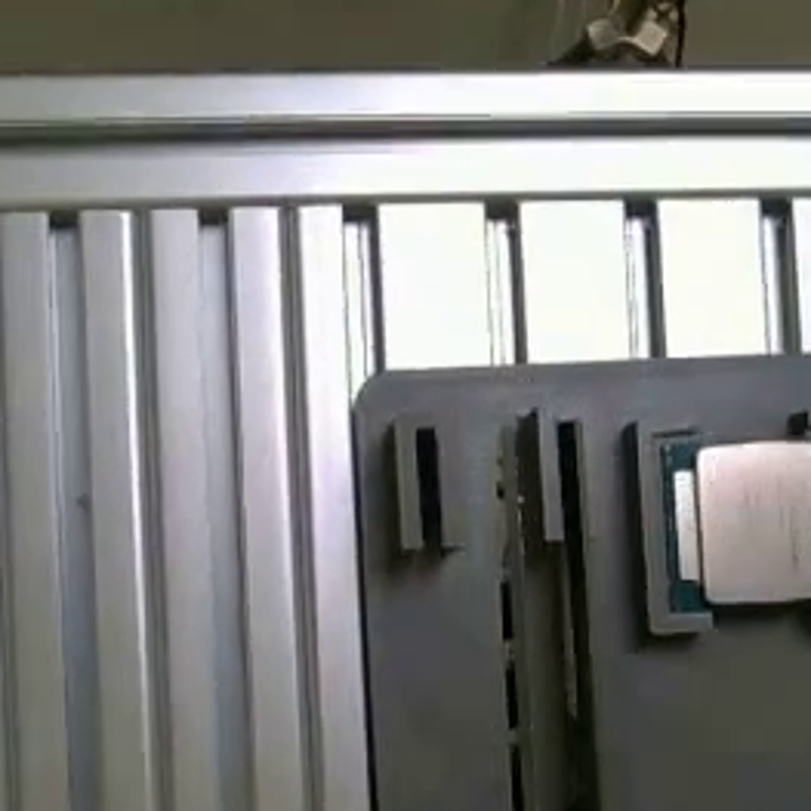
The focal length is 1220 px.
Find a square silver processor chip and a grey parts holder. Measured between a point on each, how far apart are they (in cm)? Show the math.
Square silver processor chip: pixel (766, 494), depth ≈ 31.7 cm
Grey parts holder: pixel (732, 753), depth ≈ 32.8 cm
Gap across the image ≈ 7.0 cm
Depth gap = 32.8 - 31.7 = 1.1 cm
Straight-line distance = sqrt(gap across the image^2 + depth gap^2) = sqrt(7.0^2 + 1.1^2) = 7.1 cm
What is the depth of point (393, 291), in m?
0.334
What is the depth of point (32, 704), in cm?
32.1
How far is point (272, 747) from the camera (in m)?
0.325
